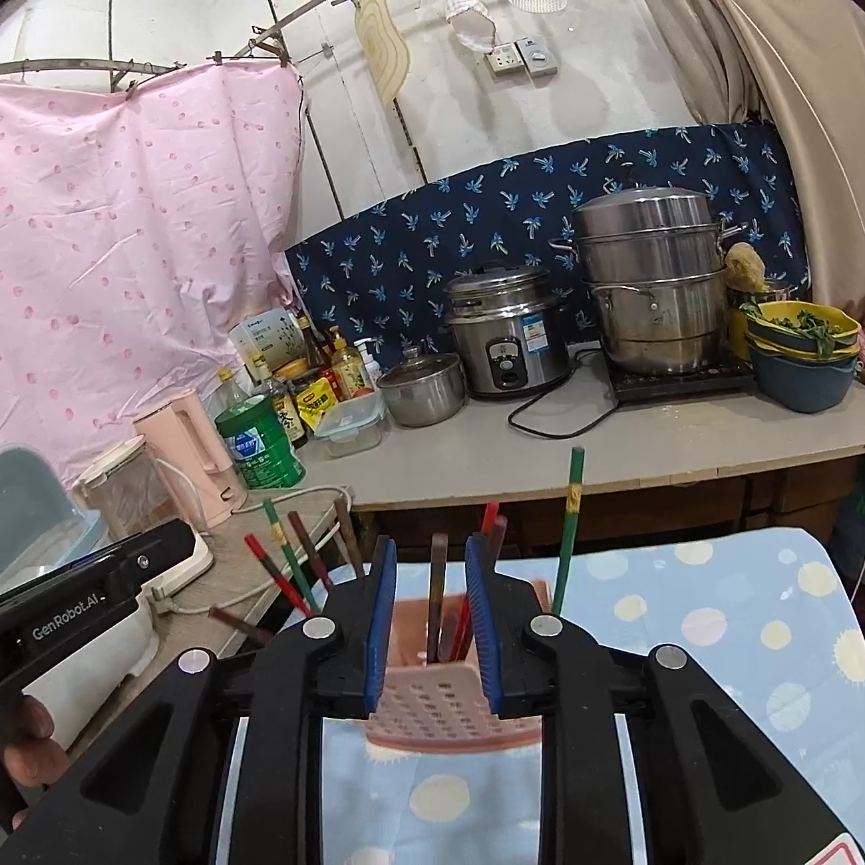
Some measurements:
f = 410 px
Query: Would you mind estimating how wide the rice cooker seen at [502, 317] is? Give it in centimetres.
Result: 21.9 centimetres
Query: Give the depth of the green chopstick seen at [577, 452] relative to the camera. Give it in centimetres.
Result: 23.1 centimetres
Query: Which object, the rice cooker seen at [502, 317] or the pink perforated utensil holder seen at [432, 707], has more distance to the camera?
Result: the rice cooker
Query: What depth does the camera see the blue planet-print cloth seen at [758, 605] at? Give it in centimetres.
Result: 29.0 centimetres
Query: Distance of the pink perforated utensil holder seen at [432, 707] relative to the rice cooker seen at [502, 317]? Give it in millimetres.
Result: 684 millimetres
